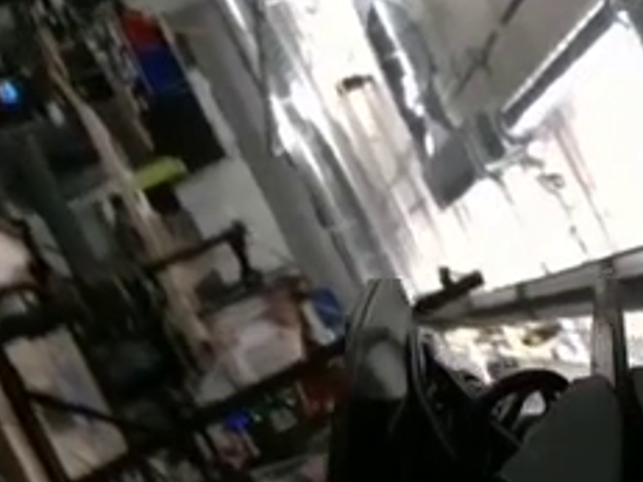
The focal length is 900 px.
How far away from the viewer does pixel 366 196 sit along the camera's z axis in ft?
18.802

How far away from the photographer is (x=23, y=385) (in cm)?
216.9

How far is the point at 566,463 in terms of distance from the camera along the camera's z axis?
0.243 feet

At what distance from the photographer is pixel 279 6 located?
18.906ft

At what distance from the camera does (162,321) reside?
3.371 meters

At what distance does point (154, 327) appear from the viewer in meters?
3.338
